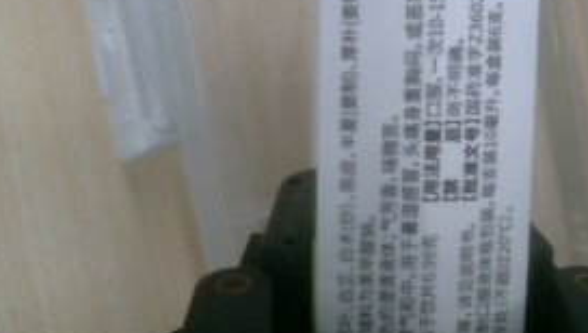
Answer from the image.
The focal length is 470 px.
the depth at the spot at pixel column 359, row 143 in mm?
Roughly 66 millimetres
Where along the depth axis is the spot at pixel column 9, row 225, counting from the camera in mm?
Roughly 241 millimetres
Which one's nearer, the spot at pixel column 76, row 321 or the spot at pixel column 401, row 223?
The spot at pixel column 401, row 223
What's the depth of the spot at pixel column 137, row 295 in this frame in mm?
Roughly 243 millimetres
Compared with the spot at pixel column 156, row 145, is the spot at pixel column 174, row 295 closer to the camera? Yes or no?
No
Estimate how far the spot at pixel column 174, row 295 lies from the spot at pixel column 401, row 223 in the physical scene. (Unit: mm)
Roughly 201 millimetres
